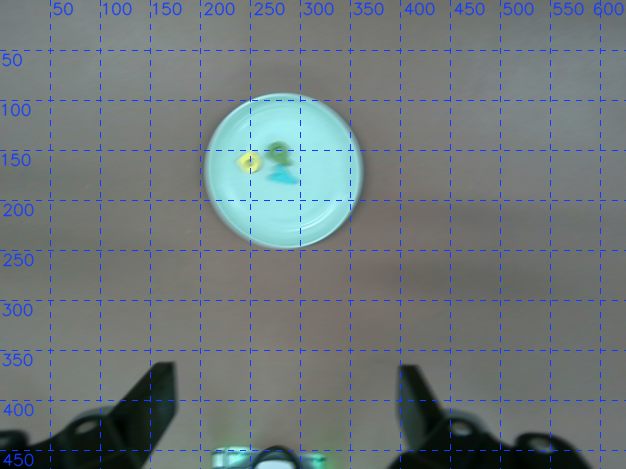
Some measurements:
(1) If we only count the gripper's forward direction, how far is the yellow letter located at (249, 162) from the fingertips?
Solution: 0.352 m
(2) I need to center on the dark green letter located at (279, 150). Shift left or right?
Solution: left
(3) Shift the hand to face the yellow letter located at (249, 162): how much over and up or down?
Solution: 0.074 m left and 0.117 m up
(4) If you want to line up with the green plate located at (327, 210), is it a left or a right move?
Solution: right
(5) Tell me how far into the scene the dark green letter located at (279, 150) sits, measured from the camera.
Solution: 0.495 m
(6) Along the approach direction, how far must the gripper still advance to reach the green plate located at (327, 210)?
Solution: 0.359 m
